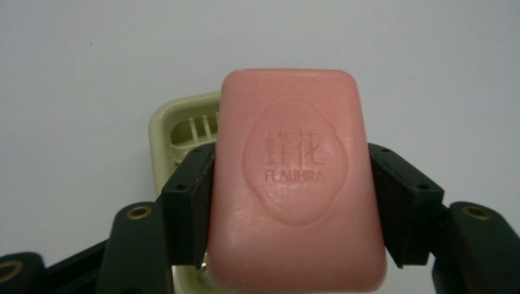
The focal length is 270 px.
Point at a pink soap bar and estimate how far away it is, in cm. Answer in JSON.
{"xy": [294, 241], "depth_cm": 6.6}
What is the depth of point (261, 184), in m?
0.07
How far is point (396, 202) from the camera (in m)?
0.07
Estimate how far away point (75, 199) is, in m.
0.16
